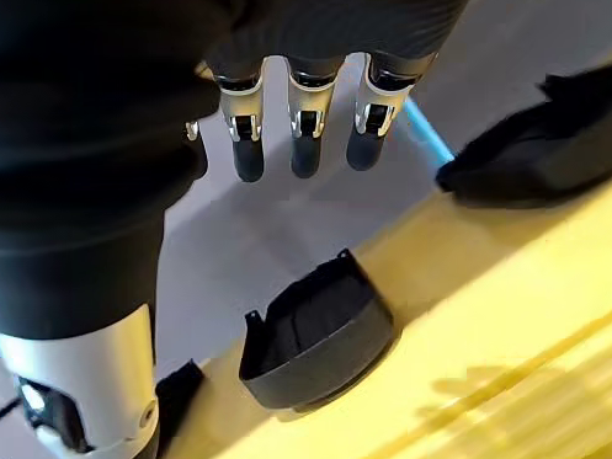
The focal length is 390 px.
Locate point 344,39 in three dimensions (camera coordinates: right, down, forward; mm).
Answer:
(8, -41, 86)

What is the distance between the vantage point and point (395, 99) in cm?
15.2

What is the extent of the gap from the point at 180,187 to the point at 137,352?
0.033 meters

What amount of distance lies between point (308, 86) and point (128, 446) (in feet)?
0.434

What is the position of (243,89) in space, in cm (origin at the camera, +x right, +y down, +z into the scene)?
(-2.4, -5.4, 15.1)

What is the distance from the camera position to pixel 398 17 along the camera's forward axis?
81mm

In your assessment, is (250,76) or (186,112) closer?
(186,112)

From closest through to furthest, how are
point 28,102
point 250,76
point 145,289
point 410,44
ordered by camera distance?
point 28,102
point 145,289
point 410,44
point 250,76

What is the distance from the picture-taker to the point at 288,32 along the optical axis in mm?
81

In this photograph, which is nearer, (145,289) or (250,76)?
(145,289)

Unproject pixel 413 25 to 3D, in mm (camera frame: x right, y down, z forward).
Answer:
(23, -43, 85)

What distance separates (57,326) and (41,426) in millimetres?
25

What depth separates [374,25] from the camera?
3.26 inches

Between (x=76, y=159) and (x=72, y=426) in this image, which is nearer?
(x=76, y=159)

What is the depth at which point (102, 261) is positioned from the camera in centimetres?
5.8

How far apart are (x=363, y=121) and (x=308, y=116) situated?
0.025 m

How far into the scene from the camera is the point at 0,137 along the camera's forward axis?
46 mm

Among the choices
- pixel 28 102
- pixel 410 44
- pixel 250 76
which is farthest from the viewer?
pixel 250 76

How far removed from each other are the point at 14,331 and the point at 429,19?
9.7 centimetres

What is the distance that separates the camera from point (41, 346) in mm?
62

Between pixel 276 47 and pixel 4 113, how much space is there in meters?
0.057

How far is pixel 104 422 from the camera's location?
7.3cm

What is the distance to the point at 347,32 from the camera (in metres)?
0.084
